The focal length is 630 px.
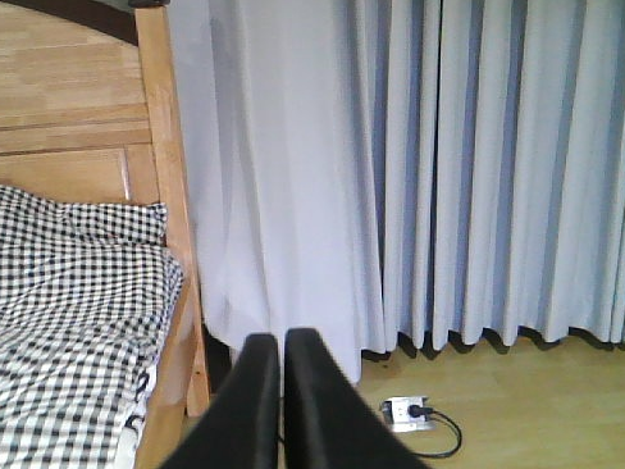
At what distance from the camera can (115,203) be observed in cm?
147.2

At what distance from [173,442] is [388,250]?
0.83m

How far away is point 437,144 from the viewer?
1.70m

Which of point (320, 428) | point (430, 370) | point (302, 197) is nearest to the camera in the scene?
point (320, 428)

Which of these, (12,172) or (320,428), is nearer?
(320,428)

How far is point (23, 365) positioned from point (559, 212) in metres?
1.45

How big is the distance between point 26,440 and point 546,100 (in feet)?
4.89

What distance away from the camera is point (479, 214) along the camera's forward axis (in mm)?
1778

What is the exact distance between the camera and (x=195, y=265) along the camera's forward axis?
156.4 cm

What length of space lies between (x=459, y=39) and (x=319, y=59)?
0.37 meters

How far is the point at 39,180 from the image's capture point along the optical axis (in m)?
1.44

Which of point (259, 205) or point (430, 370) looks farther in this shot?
point (430, 370)

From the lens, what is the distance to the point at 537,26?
161.7 cm

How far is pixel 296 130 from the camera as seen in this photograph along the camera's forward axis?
1.57 meters

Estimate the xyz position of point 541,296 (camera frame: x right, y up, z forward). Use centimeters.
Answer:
(67.0, -18.2, 192.2)

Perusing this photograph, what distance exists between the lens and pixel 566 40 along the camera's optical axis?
1.69 meters

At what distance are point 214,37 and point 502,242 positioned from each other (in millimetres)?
979

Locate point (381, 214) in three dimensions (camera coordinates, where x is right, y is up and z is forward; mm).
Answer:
(189, 55, 1757)

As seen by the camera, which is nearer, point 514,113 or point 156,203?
point 156,203

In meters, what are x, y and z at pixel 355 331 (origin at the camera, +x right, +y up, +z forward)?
(0.113, -0.256, 1.697)

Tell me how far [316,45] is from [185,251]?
0.59 meters

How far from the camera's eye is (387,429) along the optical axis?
0.08m

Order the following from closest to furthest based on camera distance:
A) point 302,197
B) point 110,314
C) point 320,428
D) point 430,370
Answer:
point 320,428 → point 110,314 → point 302,197 → point 430,370
